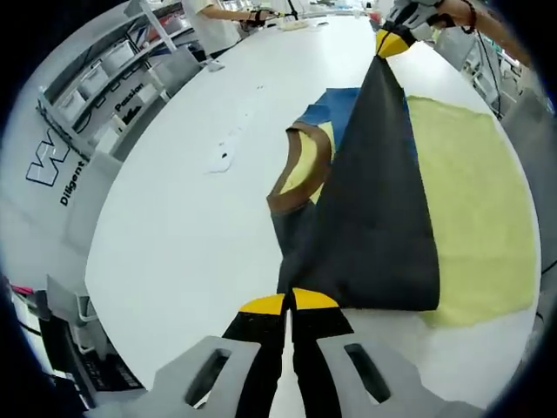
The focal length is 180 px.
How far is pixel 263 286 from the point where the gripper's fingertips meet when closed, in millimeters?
64

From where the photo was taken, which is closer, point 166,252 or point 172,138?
point 166,252

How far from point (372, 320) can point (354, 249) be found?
69mm

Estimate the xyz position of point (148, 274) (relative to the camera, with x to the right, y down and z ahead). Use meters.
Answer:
(-0.225, 0.110, 0.235)

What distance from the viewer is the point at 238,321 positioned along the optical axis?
0.239 ft

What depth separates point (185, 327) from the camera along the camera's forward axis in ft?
0.586

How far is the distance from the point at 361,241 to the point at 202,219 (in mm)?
205

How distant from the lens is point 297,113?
0.925 feet

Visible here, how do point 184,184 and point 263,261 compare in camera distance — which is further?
point 184,184

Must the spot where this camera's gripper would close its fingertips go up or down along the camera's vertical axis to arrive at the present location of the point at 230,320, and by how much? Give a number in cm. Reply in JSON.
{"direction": "down", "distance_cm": 7.2}

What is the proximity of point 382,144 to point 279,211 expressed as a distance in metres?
0.141

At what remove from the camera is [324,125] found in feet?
0.777

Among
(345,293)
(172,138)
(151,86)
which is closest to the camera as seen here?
(345,293)

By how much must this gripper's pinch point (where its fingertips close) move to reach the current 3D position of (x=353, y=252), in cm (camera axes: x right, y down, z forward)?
(6.5, -1.2, 2.6)

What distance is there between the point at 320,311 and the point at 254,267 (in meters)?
0.121

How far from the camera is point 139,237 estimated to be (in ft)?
0.921

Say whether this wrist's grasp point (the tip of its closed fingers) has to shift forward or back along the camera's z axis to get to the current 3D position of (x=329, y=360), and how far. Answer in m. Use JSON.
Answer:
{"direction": "back", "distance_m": 0.080}

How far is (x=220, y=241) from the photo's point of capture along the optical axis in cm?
21.7

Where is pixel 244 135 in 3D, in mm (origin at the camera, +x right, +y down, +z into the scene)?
(-65, -126, 296)

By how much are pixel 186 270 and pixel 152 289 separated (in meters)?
0.090

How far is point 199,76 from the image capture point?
0.690 m

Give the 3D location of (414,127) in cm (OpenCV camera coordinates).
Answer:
(19.4, -12.0, 20.1)

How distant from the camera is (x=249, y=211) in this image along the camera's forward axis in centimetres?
22.4

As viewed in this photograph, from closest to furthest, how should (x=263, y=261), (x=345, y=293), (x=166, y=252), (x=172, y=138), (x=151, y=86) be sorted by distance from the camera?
(x=345, y=293) → (x=263, y=261) → (x=166, y=252) → (x=172, y=138) → (x=151, y=86)

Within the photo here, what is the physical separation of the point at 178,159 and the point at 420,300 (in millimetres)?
449

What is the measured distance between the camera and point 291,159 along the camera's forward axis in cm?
23.6

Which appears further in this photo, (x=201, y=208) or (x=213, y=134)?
(x=213, y=134)
